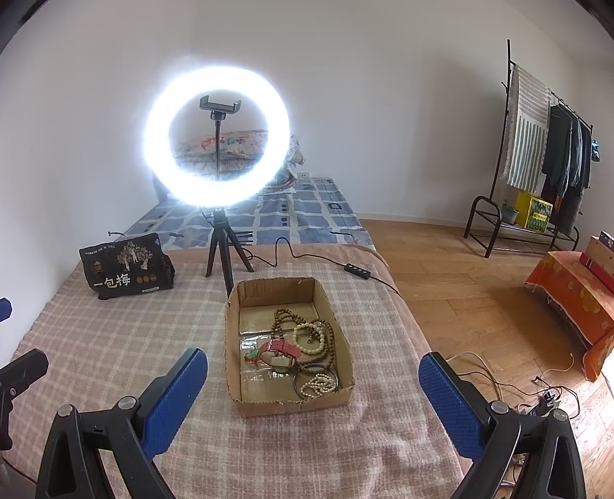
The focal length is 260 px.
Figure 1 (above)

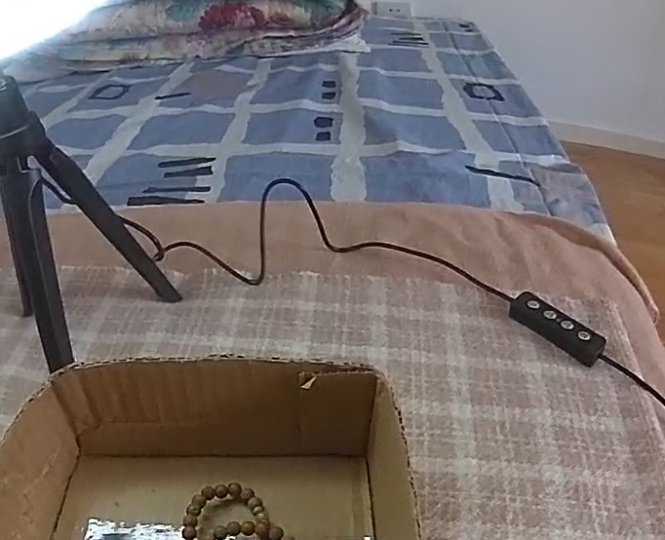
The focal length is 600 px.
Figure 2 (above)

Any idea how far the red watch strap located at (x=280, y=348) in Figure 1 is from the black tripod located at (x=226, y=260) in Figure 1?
It's about 0.254 metres.
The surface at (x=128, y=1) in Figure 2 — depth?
Maybe 0.986 metres.
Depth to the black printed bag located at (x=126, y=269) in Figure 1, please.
It's about 0.505 metres away.
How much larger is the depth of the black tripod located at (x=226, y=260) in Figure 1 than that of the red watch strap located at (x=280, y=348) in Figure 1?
by 0.180 metres
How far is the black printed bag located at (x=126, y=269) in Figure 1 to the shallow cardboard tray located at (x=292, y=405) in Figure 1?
I get 0.499 metres.
